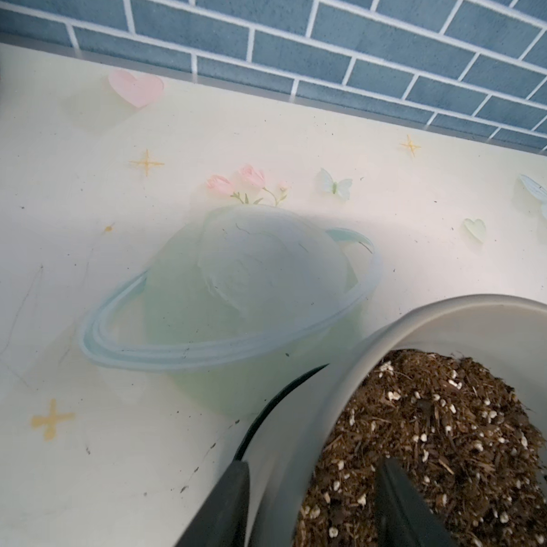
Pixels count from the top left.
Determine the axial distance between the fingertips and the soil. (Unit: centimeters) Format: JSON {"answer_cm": 4.7}
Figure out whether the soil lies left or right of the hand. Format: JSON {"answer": "right"}
